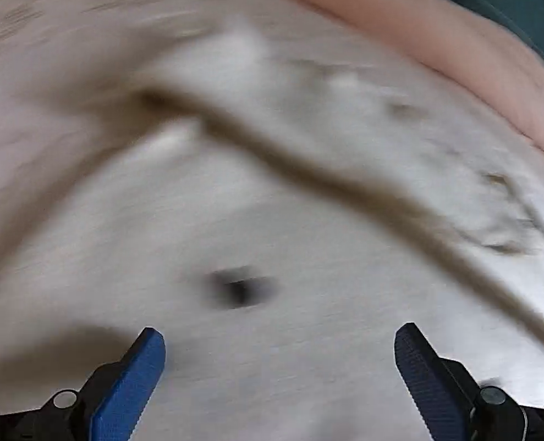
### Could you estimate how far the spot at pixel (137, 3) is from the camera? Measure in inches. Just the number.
13

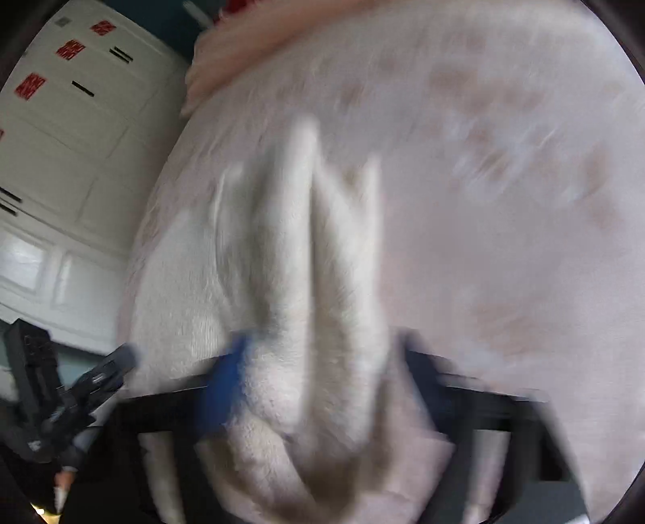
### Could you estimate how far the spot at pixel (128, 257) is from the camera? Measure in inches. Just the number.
37

